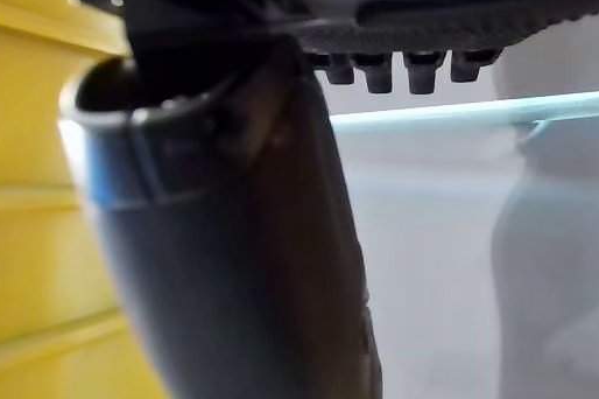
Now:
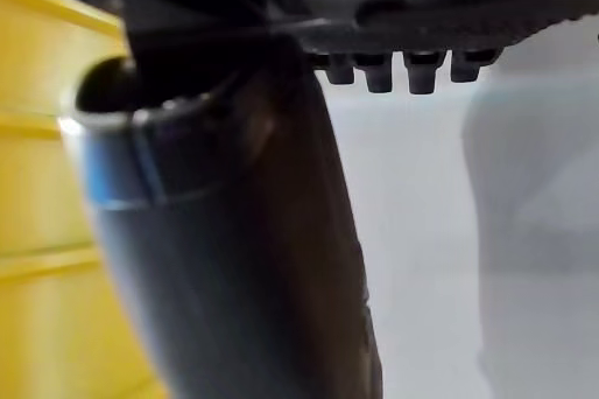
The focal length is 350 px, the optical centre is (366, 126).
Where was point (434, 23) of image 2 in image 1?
on the gripper
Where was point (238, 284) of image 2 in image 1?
on the gripper
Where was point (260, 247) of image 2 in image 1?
on the gripper
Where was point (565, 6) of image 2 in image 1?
on the gripper
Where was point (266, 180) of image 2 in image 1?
on the gripper
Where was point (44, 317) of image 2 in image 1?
out of view
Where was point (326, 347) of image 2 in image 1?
on the gripper
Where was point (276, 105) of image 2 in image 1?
on the gripper
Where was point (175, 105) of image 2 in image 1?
on the gripper
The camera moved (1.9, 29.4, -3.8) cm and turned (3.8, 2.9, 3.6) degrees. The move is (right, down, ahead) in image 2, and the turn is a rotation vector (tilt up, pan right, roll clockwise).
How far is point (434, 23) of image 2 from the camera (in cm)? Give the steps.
In image 1: it moves with the camera, so can't triangulate
Depth ≈ 7.6 cm
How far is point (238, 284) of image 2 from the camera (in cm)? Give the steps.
In image 1: it moves with the camera, so can't triangulate
Depth ≈ 6.2 cm
